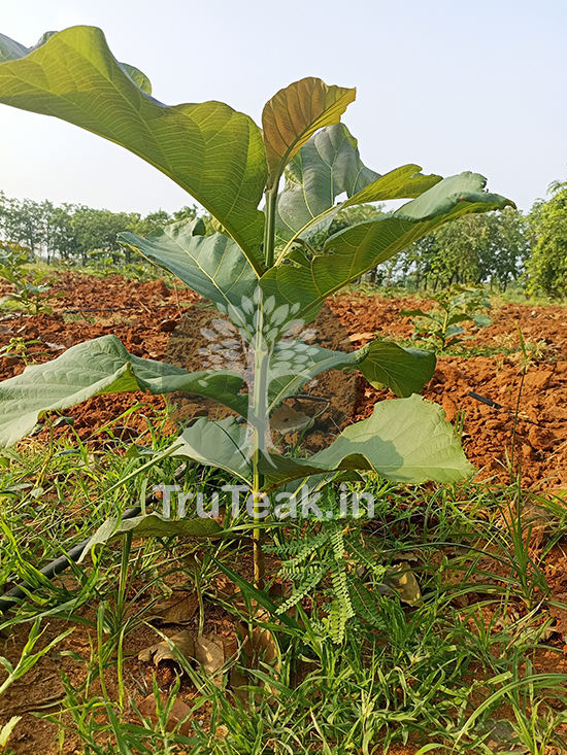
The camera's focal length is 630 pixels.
1. Tell me how wide the plant stem at (270,227) is. (in centimeters) Digits only.
1.6
2. Which lies at a shorter distance from the camera: the large green leaf at (375,241) or the dry brown leaf at (166,650)?
large green leaf
